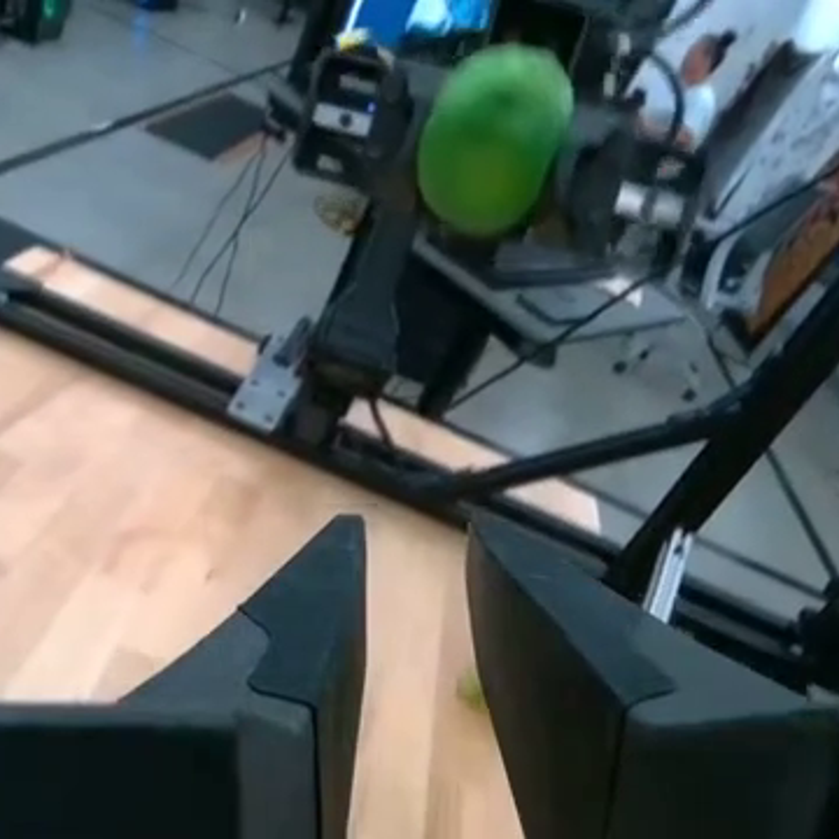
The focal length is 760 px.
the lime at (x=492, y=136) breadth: 0.044 metres.
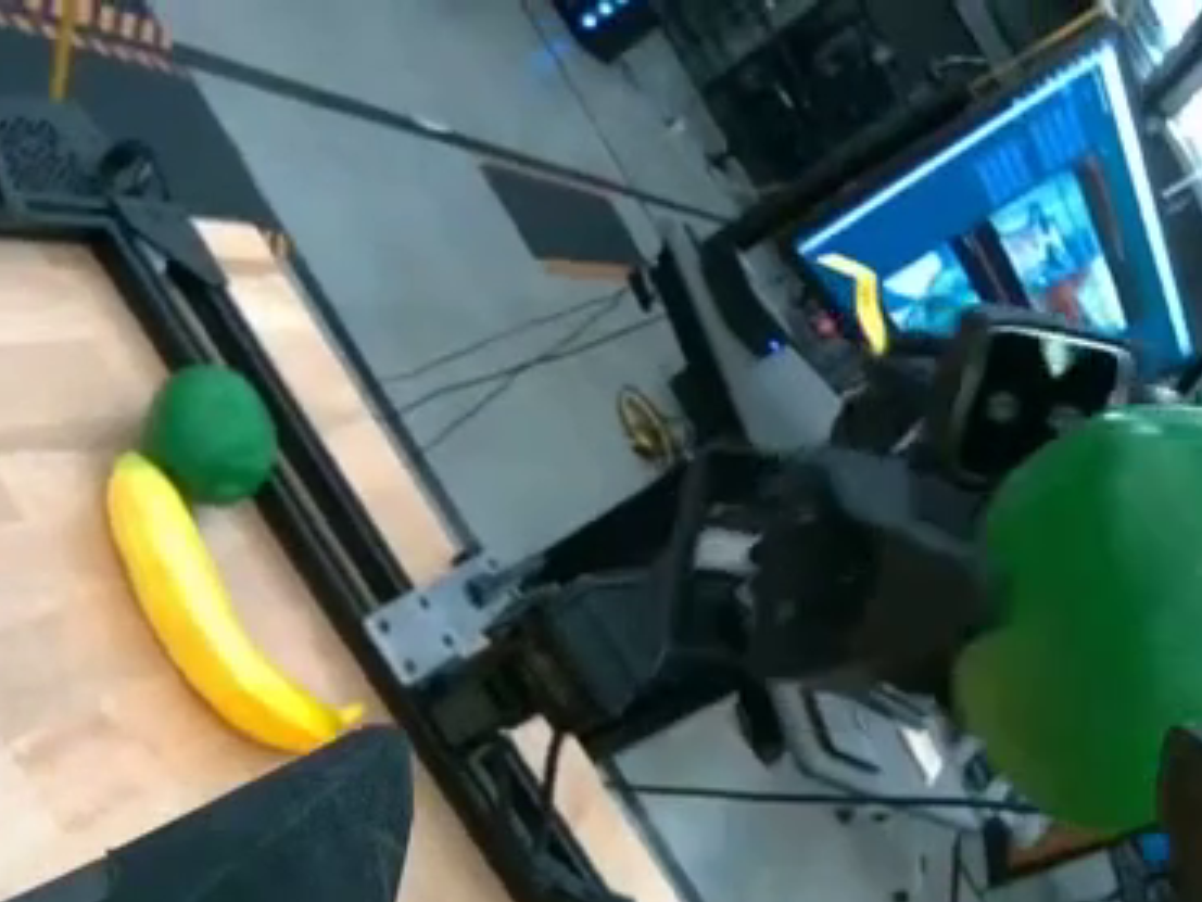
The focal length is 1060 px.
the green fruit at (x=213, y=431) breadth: 0.072 metres.
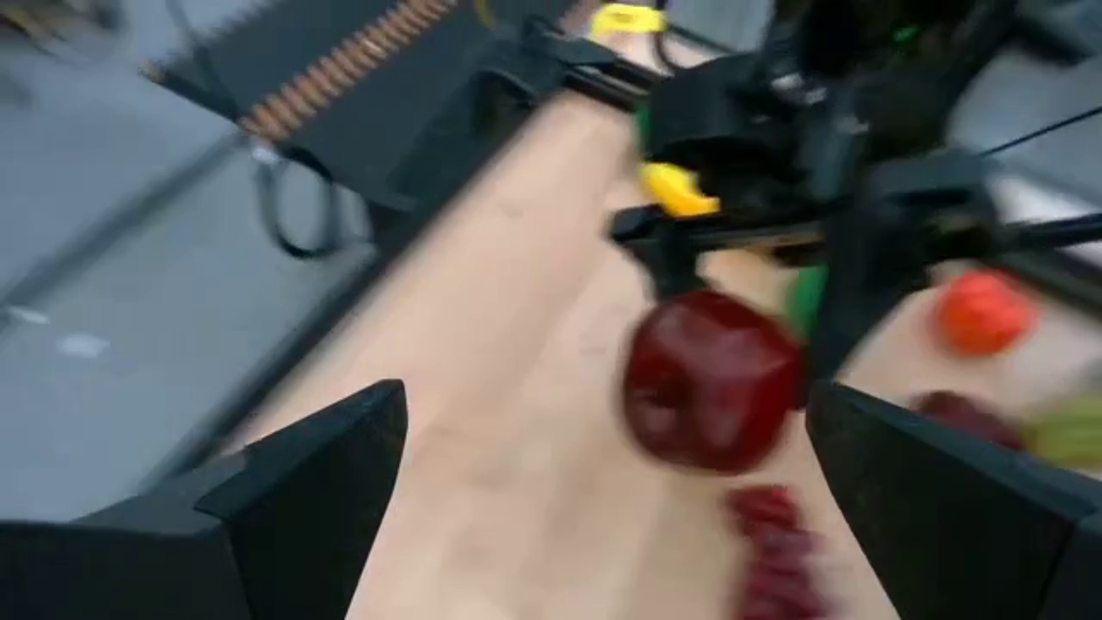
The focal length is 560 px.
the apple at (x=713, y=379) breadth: 0.064 metres.
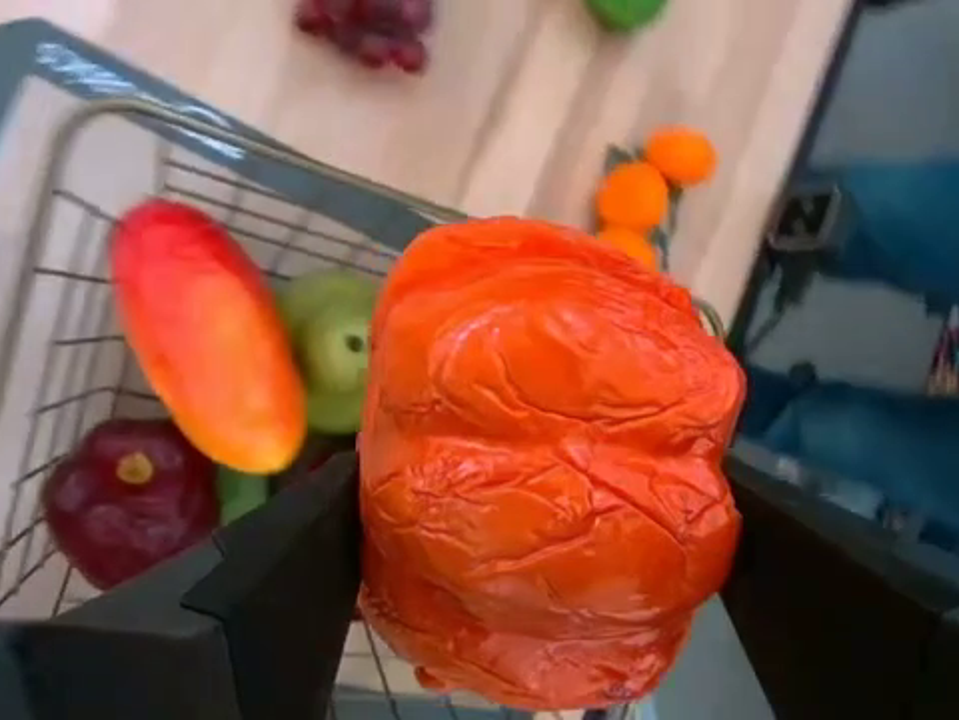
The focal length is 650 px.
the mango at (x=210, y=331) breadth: 0.054 metres.
